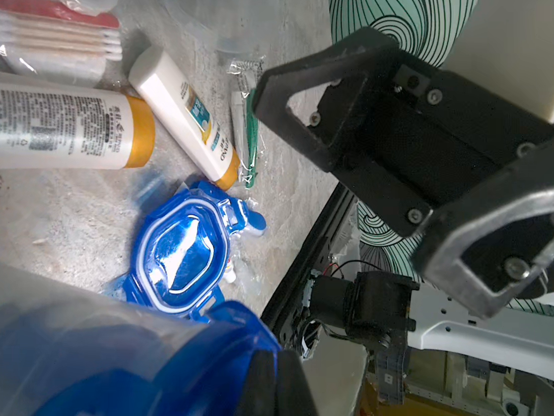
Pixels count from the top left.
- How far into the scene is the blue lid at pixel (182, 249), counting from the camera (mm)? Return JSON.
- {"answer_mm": 267}
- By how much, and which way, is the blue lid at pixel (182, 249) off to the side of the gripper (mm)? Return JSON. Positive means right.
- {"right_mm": -69}
